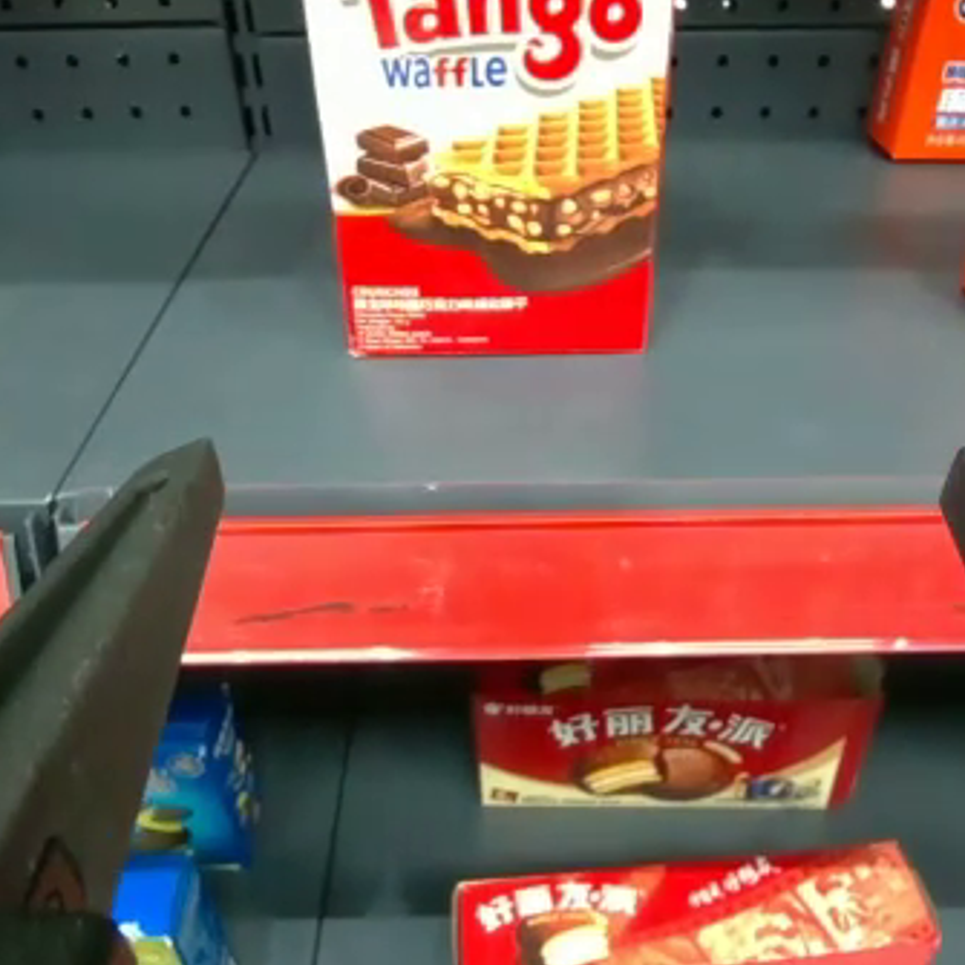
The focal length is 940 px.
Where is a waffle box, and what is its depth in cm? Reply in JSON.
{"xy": [491, 84], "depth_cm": 28.4}
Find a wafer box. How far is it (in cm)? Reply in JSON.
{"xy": [793, 926], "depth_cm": 49.7}
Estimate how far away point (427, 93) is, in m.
0.285
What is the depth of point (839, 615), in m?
0.272
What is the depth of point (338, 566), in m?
0.264
